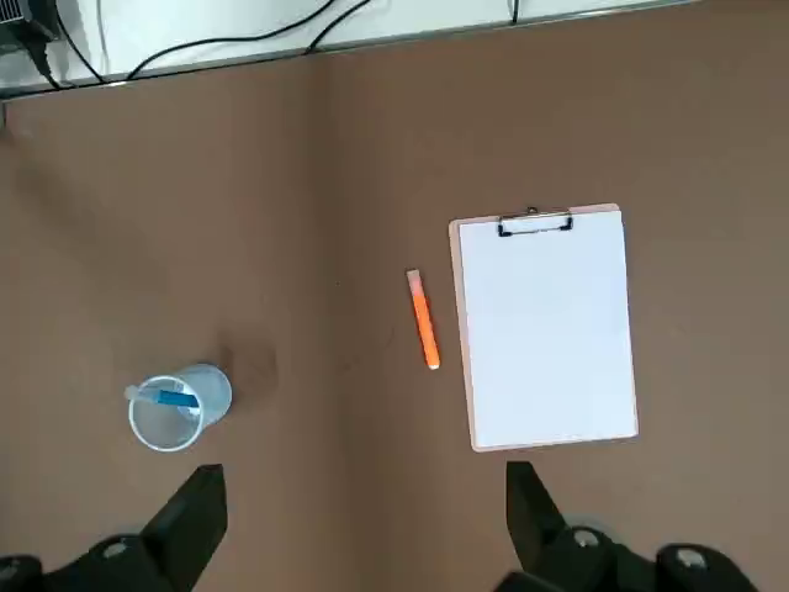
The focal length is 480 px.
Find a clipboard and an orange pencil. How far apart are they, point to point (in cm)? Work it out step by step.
Clipboard: pixel (540, 276), depth ≈ 62.6 cm
Orange pencil: pixel (414, 280), depth ≈ 63.1 cm
Difference in the image plane ≈ 16.5 cm
Depth difference = 63.1 - 62.6 = 0.5 cm
Distance = √(difference in the image plane² + depth difference²) = √(16.5² + 0.5²) = 16.5 cm
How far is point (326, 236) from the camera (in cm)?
63.5
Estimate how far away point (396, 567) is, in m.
0.649
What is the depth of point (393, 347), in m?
0.638
